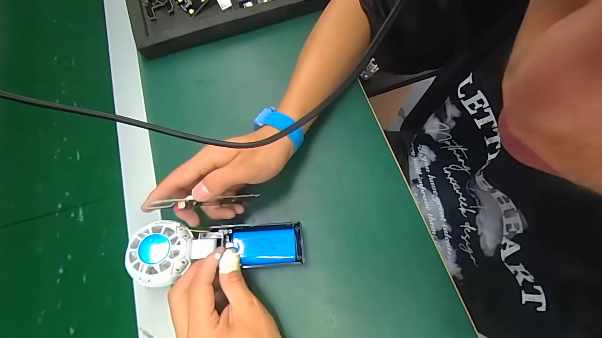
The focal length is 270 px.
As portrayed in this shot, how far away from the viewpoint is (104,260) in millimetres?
321

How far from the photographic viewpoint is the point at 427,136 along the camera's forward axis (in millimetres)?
367

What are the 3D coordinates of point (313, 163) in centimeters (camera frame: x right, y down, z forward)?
(1.5, -0.7, 32.7)

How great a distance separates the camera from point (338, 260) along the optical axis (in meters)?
0.316

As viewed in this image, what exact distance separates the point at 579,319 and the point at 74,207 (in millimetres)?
512

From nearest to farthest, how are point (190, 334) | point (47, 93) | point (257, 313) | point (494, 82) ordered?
point (190, 334)
point (257, 313)
point (494, 82)
point (47, 93)

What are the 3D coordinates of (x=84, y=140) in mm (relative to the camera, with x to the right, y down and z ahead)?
(-292, -39, 370)

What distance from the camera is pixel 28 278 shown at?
31.9 cm

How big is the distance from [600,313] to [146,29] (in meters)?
0.563

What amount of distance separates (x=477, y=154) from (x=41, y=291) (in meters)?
0.520

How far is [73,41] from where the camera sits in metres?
0.421

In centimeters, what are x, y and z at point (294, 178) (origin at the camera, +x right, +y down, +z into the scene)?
(-0.8, 1.2, 33.0)

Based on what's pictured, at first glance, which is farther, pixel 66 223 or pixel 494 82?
pixel 66 223

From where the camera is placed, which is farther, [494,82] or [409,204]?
[409,204]

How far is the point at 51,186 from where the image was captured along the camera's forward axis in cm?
34.7

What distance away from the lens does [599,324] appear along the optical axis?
7.61 inches

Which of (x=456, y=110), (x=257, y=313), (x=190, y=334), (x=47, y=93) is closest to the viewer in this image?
(x=190, y=334)

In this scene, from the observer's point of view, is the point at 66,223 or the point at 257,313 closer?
the point at 257,313

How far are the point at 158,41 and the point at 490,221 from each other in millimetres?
477

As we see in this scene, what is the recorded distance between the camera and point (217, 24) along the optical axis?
0.394 m

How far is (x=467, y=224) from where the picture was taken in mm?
330

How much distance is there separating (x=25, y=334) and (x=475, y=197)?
1.719 feet

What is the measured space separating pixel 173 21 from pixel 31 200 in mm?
308
